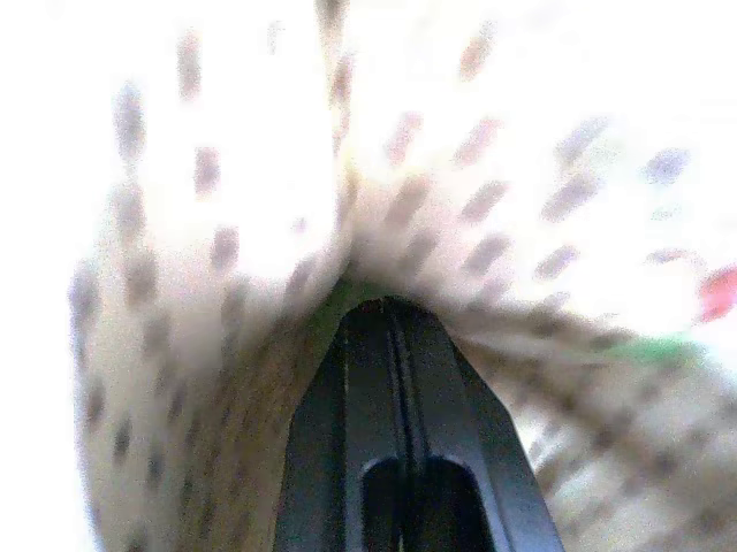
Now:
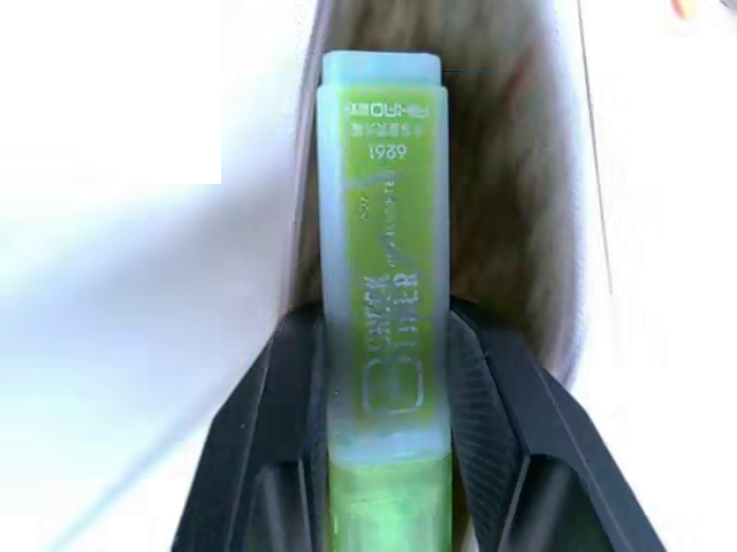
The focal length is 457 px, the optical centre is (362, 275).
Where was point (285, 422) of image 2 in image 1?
on the gripper
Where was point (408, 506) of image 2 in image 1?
out of view
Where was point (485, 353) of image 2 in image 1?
on the gripper
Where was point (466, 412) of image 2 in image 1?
on the gripper
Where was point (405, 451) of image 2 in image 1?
out of view
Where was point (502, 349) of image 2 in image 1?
on the gripper
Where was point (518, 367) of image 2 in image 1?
on the gripper
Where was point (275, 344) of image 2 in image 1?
on the gripper
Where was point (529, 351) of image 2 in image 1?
on the gripper
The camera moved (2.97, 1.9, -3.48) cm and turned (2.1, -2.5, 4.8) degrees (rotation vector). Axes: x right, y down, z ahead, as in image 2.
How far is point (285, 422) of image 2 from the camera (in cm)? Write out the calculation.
Same point in image 1: it moves with the camera, so can't triangulate
Depth by eye ≈ 6.1 cm
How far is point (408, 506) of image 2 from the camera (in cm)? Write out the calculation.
Same point in image 1: out of view, so can't triangulate
Depth by eye ≈ 8.9 cm
